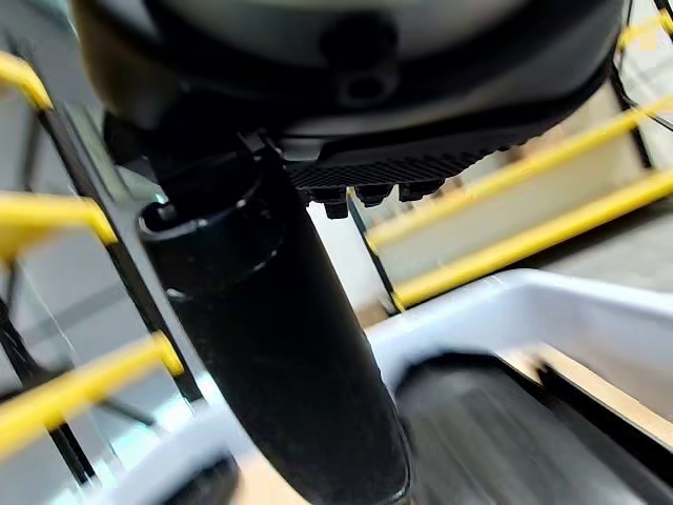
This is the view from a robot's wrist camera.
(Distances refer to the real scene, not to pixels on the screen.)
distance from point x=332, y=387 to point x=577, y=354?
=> 306 mm
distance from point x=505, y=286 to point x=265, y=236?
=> 359 mm
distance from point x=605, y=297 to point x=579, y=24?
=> 249 mm
